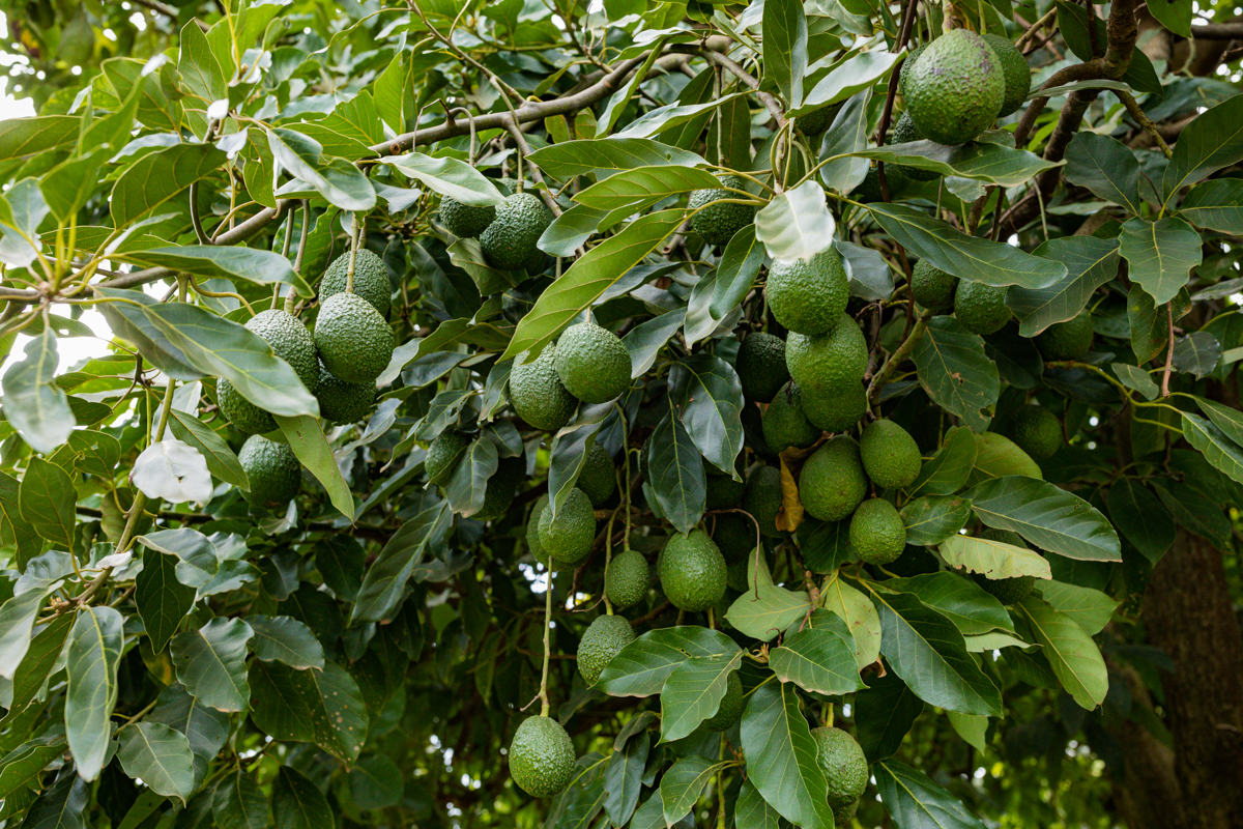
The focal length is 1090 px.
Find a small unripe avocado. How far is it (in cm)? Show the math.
Position in the image: (955, 87)
Opposite edges: (938, 143), (972, 31)
Size in pixels = sqrt((972 - 938)**2 + (143 - 31)**2) = 117 px
Real size ~ 8.6 cm
Distance from the camera = focal length * real size / size in pixels = 1090 * 8.6 / 117 = 80.1 cm
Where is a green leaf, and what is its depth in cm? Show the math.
Position in the image: (964, 251)
Opposite edges: (868, 209), (1057, 281)
Size in pixels = sqrt((1057 - 868)**2 + (281 - 209)**2) = 202 px
Real size ~ 15.8 cm
Distance from the camera = focal length * real size / size in pixels = 1090 * 15.8 / 202 = 85.3 cm
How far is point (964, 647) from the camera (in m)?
0.874
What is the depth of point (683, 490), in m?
0.953
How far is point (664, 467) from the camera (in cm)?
96.8
